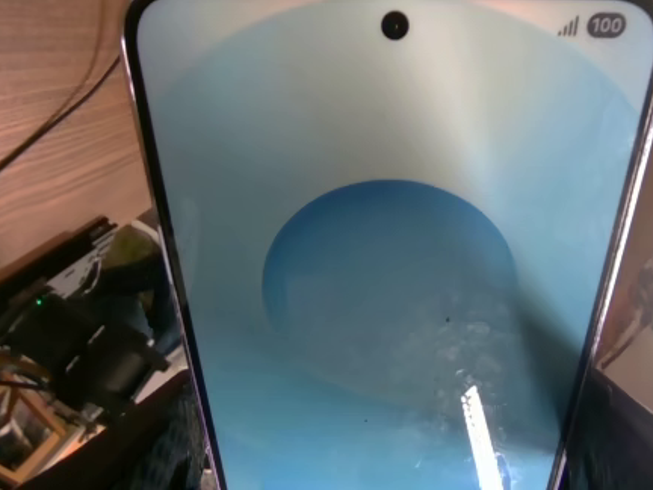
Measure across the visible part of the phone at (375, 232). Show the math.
True span: about 7.3 cm
Opposite edges: (160, 232), (625, 232)
Span in the image = 625 - 160 = 465 px
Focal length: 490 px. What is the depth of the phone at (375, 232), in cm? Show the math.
Distance = focal length * true span / span in the image = 490 * 7.3 / 465 = 7.7 cm
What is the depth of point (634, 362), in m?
2.421
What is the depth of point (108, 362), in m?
0.466
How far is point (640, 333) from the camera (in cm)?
242.0
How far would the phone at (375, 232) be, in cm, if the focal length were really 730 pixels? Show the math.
Distance = focal length * true span / span in the image = 730 * 7.3 / 465 = 11.5 cm
